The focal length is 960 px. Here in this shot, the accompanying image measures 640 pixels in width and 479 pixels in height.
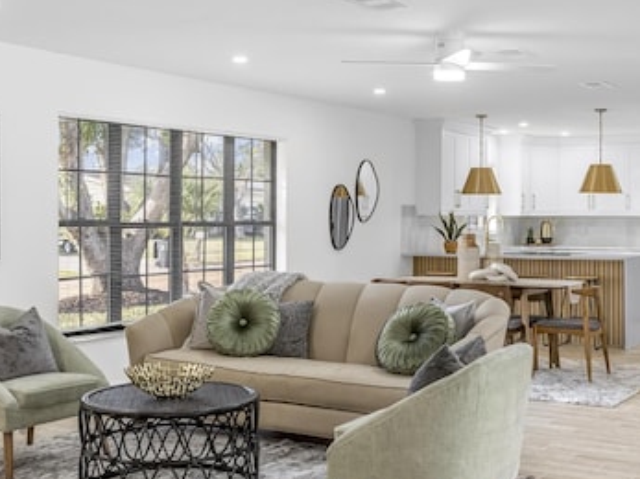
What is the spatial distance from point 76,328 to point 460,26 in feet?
11.5

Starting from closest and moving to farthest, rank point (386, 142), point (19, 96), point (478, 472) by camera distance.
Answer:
point (478, 472) → point (19, 96) → point (386, 142)

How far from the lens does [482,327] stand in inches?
206

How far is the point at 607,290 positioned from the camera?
9395 millimetres

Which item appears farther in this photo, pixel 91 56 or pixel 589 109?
pixel 589 109

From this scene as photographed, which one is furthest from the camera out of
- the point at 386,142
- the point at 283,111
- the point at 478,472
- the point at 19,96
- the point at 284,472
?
the point at 386,142

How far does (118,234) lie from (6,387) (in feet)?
8.38

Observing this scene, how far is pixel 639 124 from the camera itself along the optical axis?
11257 millimetres

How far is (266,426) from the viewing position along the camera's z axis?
17.8ft

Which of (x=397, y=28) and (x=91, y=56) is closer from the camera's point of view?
(x=397, y=28)

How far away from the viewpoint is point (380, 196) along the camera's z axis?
10270 mm

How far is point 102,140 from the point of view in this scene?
23.7ft

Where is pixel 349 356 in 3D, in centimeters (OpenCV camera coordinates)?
(18, 70, 575)

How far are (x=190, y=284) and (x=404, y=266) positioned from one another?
135 inches

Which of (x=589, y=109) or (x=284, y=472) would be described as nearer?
(x=284, y=472)

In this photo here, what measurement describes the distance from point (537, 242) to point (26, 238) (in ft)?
28.1

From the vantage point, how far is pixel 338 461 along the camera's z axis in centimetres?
367

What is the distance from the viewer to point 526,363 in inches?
147

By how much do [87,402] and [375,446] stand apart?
1518 millimetres

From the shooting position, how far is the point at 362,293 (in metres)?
5.93

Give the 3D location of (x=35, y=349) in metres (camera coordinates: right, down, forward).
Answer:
(-1.55, 0.60, 5.34)

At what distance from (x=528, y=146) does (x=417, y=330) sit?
27.9 feet

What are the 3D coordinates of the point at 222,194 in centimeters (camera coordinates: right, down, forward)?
(-84, -39, 835)
